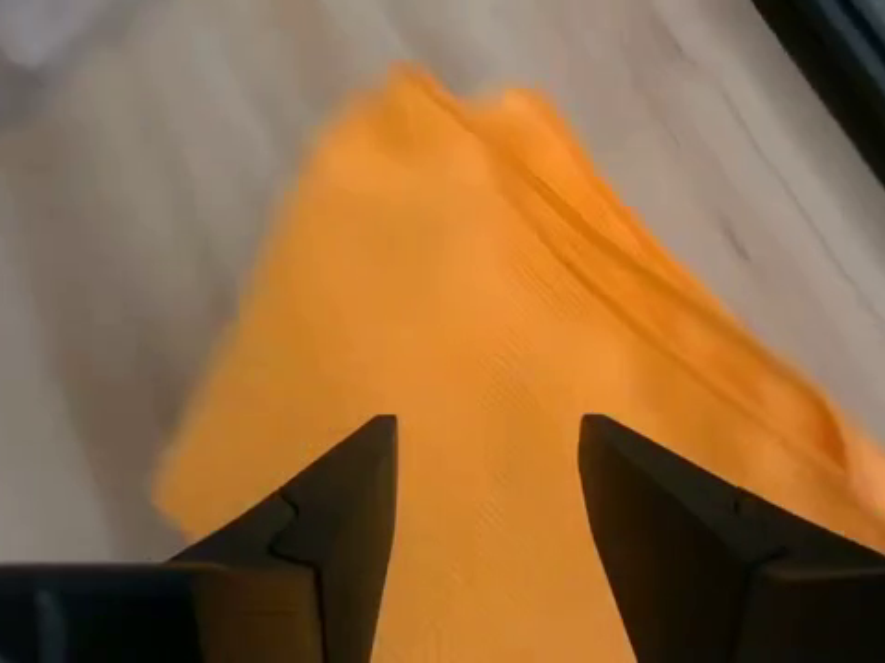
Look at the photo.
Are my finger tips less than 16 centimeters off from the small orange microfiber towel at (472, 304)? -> Yes
